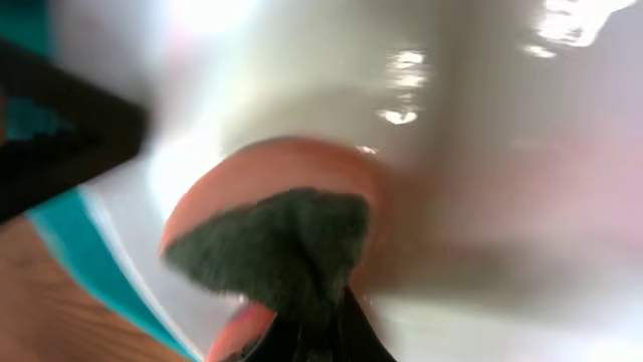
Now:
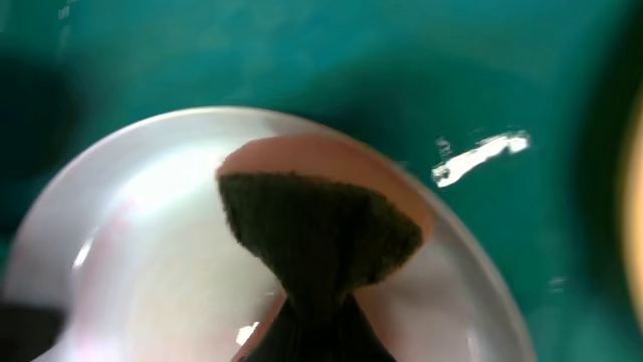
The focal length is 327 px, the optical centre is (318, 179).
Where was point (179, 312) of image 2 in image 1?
[290, 89]
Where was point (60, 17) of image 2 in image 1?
out of view
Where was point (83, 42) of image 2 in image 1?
out of view
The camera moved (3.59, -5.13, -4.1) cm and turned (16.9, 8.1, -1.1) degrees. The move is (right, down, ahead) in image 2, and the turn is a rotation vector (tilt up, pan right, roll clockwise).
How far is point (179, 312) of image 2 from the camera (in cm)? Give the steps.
Match in image 1: (290, 89)
Lens distortion: small
Corrected for the turn = (290, 89) rotated by (-16.9, -8.1, 1.1) degrees = (245, 186)
Disparity in y = 186 - 312 = -126 px
Pixels from centre = 186 - 179 = 7 px
Depth = (focal length * move down - pixels from centre * move ahead) / disparity = (327 * (-5.13) - 7 * (-4.1)) / (-126) = (-1677.51 - (-28.7)) / (-126) = -1648.81 / (-126) = 13.1 cm
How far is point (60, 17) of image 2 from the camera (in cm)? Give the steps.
Match in image 1: out of view, so can't triangulate
Depth: about 13.3 cm
